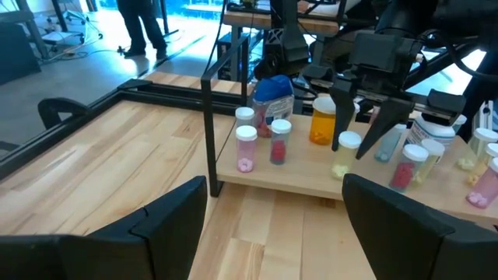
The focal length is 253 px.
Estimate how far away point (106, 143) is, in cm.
45.6
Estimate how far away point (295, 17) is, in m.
0.446
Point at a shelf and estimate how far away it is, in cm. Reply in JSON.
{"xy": [296, 176], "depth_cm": 34.4}
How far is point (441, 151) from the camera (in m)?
0.306
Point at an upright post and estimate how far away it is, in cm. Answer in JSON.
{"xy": [209, 116], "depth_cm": 29.2}
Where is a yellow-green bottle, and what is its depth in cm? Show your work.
Pixel: (342, 165)
Endpoints: (335, 177), (353, 131)
Size in the image = √((353 - 335)² + (177 - 131)²) = 49 px
True size ≈ 6.8 cm
Distance = focal length × true size / size in the image = 253 × 6.8 / 49 = 35.1 cm
